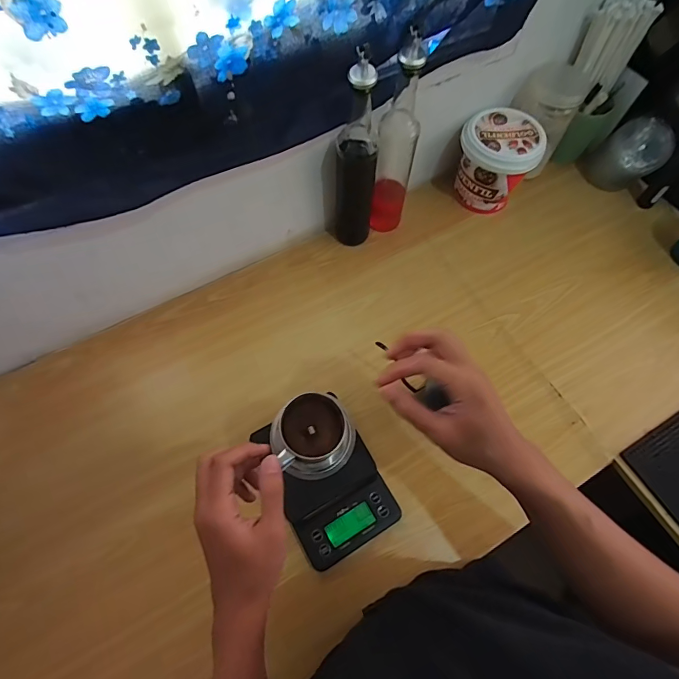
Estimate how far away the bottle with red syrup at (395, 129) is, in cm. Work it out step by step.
Endpoints: (410, 26), (390, 231)
True size ≈ 30.7 cm
Size in the image = √((410 - 390)² + (231 - 26)²) = 206 px
Focal length ≈ 410 px
Depth = focal length × true size / size in the image = 410 × 30.7 / 206 = 61.1 cm
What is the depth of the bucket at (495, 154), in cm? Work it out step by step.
Endpoints: (497, 107), (497, 211)
True size ≈ 18.3 cm
Size in the image = 211 - 107 = 104 px
Depth = focal length × true size / size in the image = 410 × 18.3 / 104 = 72.1 cm
